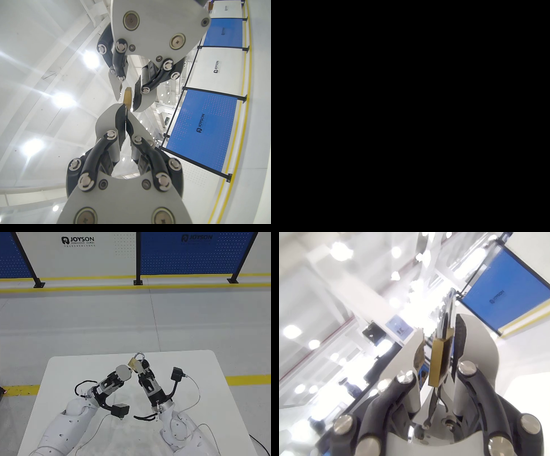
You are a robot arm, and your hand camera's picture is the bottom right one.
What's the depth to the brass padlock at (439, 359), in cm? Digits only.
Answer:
14.4
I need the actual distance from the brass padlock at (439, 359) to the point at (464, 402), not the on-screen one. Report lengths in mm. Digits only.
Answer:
52
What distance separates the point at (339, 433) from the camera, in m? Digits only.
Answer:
0.084
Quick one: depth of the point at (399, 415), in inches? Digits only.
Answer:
3.8
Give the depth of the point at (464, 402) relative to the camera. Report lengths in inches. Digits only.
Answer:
3.8
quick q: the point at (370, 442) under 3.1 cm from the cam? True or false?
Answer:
false
